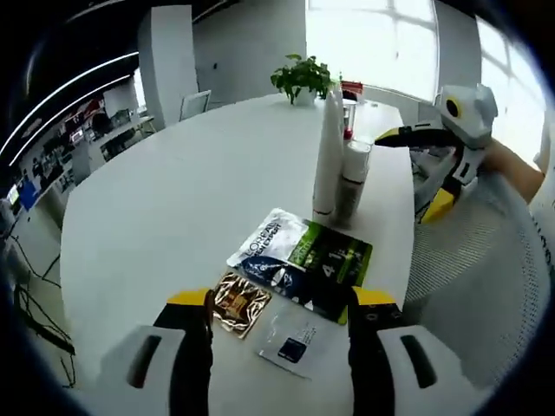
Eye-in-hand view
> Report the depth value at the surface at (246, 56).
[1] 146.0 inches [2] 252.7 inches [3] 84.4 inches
[3]
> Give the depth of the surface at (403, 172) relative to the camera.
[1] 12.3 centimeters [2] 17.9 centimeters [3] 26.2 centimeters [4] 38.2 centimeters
[4]
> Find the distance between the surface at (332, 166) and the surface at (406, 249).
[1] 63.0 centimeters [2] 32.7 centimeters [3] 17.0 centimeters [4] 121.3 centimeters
[3]
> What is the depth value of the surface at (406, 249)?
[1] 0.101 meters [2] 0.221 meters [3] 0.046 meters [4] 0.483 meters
[2]
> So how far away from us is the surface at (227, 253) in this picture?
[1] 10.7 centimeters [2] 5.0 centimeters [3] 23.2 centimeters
[3]
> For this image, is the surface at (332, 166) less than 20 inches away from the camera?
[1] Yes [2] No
[1]
